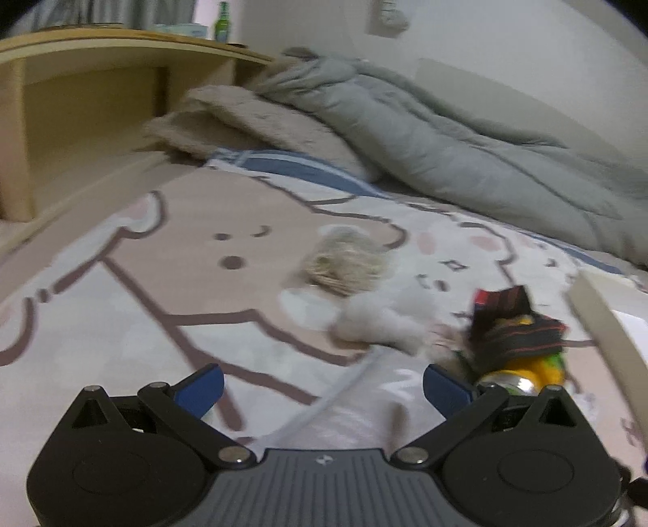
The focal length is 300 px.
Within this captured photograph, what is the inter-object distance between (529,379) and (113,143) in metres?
0.997

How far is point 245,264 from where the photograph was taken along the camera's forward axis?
29.8 centimetres

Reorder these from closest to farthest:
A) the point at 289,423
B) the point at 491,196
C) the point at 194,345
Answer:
the point at 289,423, the point at 194,345, the point at 491,196

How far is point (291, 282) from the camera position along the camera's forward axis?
294 millimetres

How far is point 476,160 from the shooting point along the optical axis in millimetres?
608

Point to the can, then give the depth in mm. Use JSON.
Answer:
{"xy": [520, 380], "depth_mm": 154}

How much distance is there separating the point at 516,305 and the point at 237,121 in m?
0.561

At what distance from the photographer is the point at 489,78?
829mm

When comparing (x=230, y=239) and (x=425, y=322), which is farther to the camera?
(x=230, y=239)

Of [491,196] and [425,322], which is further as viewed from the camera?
[491,196]

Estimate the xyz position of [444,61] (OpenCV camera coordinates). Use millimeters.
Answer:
(467, -907, 840)

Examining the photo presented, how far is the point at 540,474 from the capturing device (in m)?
0.041

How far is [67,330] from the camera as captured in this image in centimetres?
16.5

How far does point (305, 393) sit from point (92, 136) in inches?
33.04

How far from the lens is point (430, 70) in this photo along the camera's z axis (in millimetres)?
874

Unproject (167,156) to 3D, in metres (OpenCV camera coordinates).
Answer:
(-0.349, -0.312, 0.562)

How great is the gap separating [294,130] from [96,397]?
0.563 meters

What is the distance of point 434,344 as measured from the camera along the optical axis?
25.5cm
